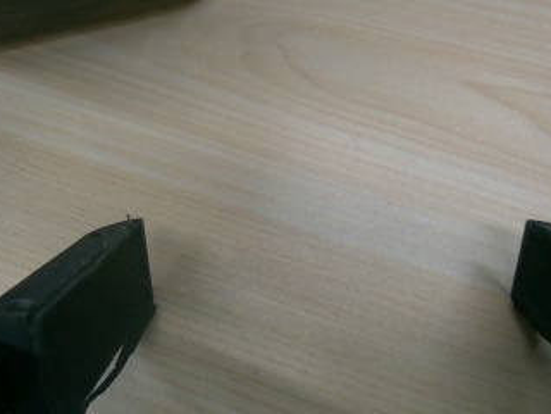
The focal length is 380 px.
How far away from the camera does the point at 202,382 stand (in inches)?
3.55

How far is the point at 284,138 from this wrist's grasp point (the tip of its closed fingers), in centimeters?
3.1

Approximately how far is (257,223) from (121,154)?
50mm

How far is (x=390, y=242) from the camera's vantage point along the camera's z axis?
0.334 ft

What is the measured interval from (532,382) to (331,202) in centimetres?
6.6

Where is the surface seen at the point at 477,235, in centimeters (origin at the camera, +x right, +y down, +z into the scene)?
(5.7, 0.8, 10.1)

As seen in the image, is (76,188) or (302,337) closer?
(302,337)

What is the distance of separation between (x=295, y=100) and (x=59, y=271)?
0.088 m

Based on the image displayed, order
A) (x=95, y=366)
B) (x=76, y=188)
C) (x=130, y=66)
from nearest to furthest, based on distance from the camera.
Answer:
(x=95, y=366) → (x=76, y=188) → (x=130, y=66)

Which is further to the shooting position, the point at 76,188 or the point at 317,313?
the point at 76,188

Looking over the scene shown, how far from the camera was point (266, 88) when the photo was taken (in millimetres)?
128

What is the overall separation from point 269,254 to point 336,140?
4.2cm

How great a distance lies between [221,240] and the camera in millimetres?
106

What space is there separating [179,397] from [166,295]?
2.5 cm

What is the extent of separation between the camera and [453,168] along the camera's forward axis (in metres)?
0.110

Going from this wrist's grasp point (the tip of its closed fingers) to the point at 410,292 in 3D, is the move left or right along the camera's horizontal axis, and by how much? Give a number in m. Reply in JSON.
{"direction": "right", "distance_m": 0.020}

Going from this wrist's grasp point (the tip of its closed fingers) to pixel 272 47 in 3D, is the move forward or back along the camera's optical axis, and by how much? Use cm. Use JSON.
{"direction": "forward", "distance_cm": 2.5}

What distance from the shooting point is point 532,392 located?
8.4 cm

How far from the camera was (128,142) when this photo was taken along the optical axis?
0.122 metres

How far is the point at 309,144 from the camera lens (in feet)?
0.385

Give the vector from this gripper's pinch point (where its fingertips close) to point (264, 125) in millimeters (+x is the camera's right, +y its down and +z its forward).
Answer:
(-19, -33, 10)

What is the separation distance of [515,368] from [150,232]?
0.330ft

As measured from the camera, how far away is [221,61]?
13.5cm

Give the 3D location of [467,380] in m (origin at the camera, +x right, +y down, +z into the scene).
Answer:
(0.046, 0.041, 0.086)

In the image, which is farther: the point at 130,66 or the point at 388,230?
the point at 130,66

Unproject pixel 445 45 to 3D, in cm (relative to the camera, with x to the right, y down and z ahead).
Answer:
(6.2, -5.9, 13.2)

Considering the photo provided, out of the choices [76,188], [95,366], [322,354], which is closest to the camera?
[95,366]
